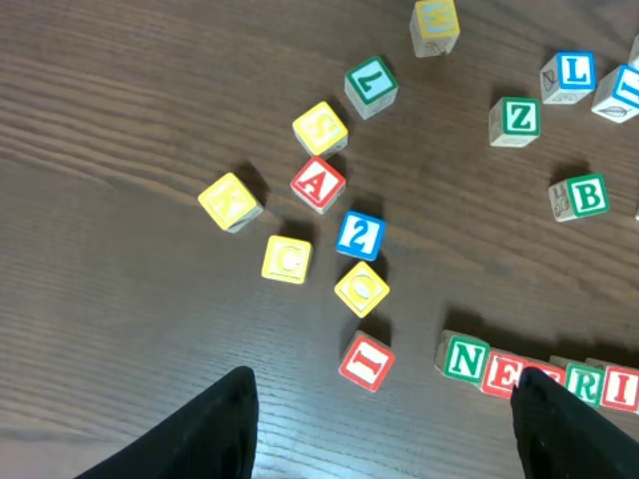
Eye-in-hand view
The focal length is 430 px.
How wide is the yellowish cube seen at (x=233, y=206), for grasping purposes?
3 centimeters wide.
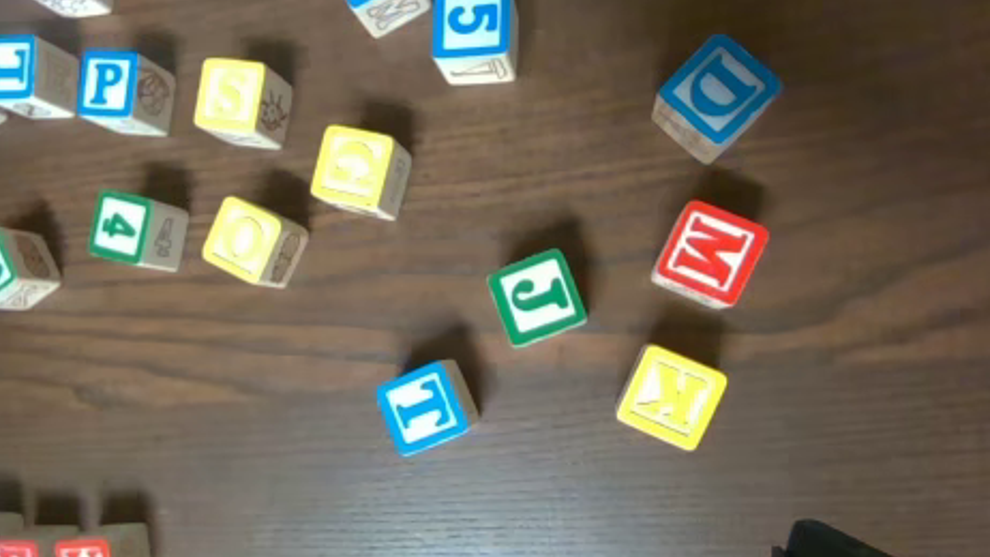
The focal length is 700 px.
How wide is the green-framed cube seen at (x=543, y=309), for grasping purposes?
3 centimeters wide.
